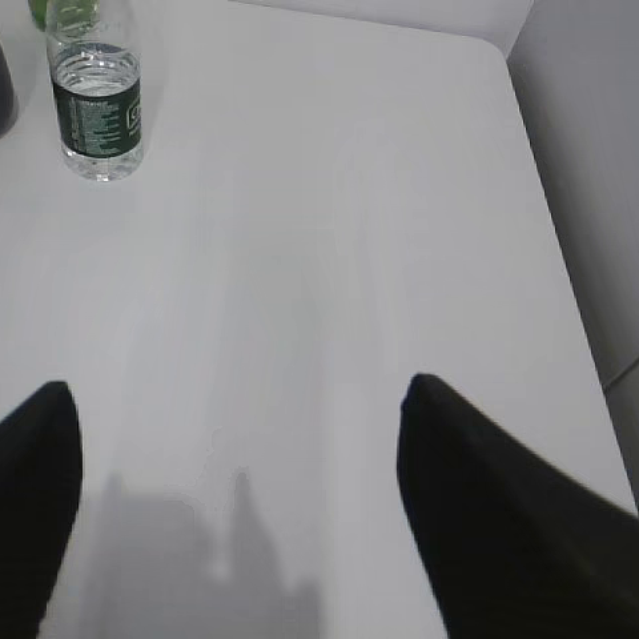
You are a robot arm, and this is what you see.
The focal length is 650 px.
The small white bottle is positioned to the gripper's left.
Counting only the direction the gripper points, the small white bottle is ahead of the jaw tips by 33 cm.
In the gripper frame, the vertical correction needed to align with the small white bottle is 5 cm up.
